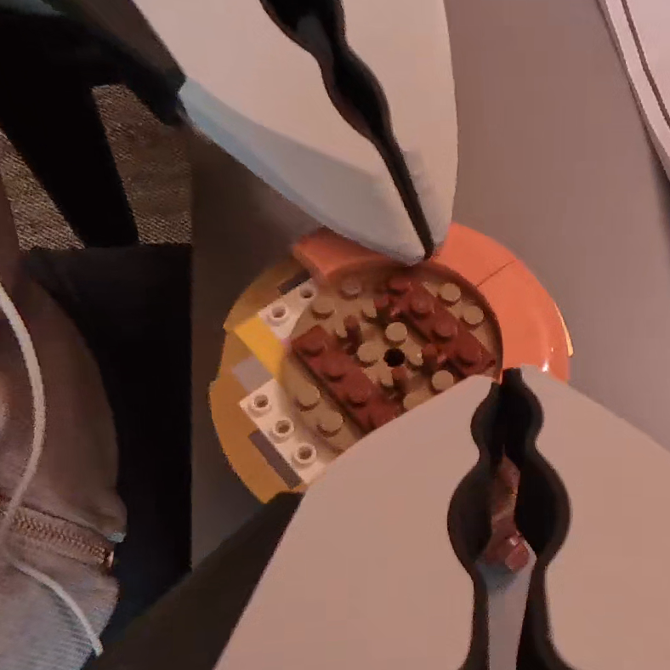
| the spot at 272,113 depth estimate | 15.2 cm |
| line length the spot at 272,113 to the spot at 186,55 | 1.8 cm |
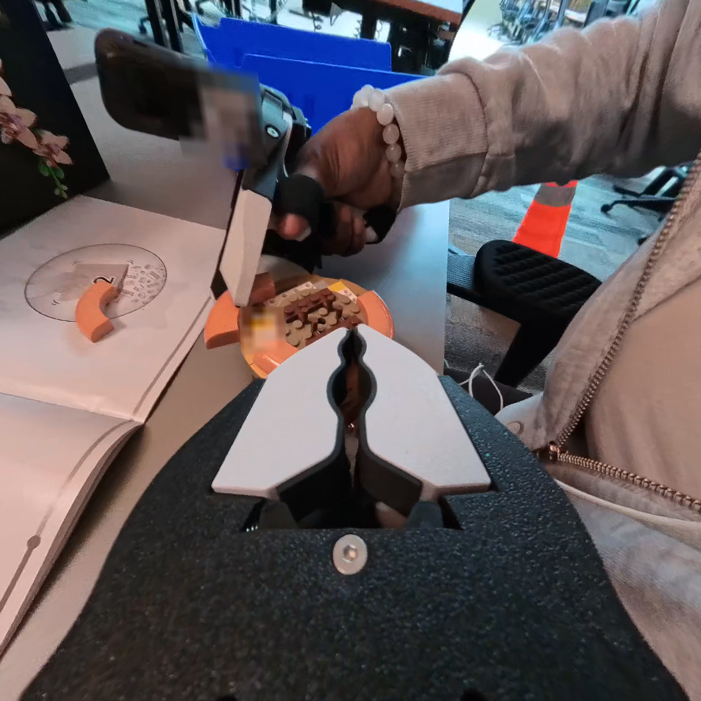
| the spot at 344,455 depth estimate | 7.8 cm |
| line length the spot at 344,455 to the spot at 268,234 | 15.3 cm |
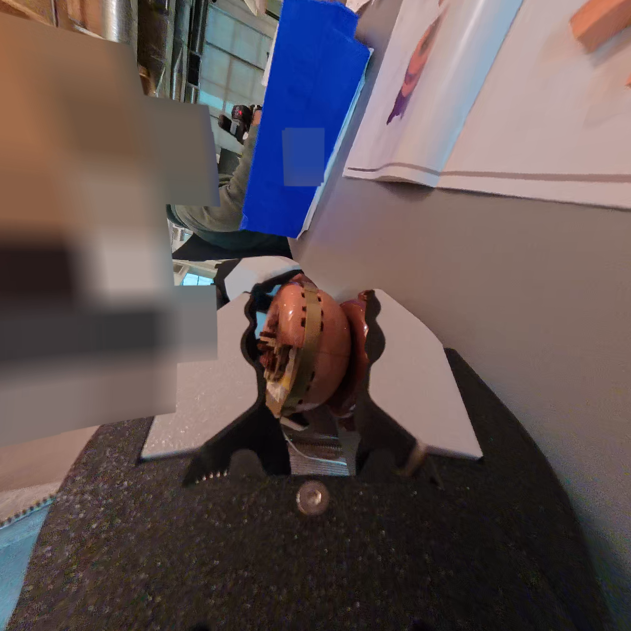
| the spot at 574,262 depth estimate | 8.5 cm |
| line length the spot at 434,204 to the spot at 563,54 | 6.9 cm |
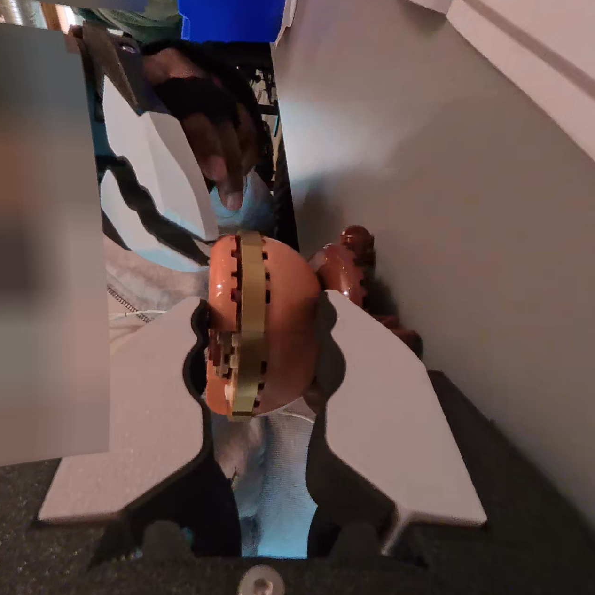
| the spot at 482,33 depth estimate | 11.9 cm |
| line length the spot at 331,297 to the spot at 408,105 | 8.7 cm |
